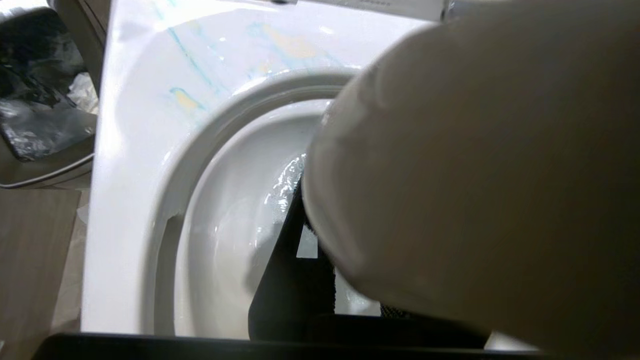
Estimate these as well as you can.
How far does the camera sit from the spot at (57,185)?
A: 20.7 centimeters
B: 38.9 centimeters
B
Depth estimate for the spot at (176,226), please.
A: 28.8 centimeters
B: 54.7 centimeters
A
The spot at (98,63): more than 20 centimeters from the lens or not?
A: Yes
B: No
A
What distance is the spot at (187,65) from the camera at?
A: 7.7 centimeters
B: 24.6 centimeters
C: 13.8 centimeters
B
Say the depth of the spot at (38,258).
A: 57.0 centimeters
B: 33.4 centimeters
A
